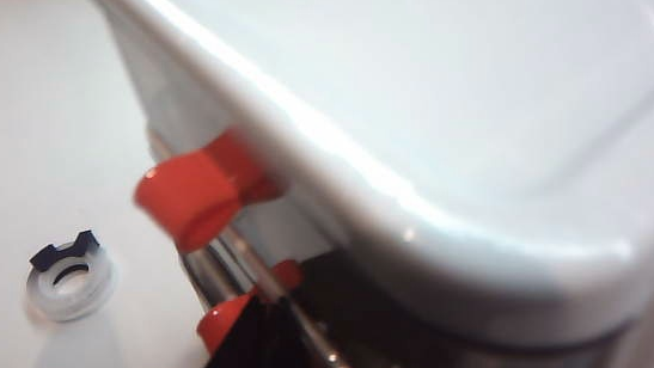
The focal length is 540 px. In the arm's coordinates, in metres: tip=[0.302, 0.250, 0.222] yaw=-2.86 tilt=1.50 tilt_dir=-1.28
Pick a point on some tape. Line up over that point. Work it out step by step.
Tape: pixel (71, 282)
Going straight down, the gripper lands: below the picture
Error right in the picture ~ -0.169 m
Error up in the picture ~ 0.159 m
Picture right, in the arm's axes = (cos(yaw), sin(yaw)) = (cos(-2.86), sin(-2.86)) = (-0.961, -0.278)
Picture up, in the arm's axes = (-sin(yaw), cos(yaw)) = (0.278, -0.961)
Move = error right * picture right + error up * picture up = -0.169 * (-0.961, -0.278) + 0.159 * (0.278, -0.961) = (0.207, -0.106) m
Goal = tip + move = (0.302, 0.250) + (0.207, -0.106) = (0.509, 0.144) m
Length of the move = sqrt(0.207**2 + (-0.106)**2) = 0.233 m
Lined up before the move (within 0.02 m)? 0.233 >= 0.02, so no
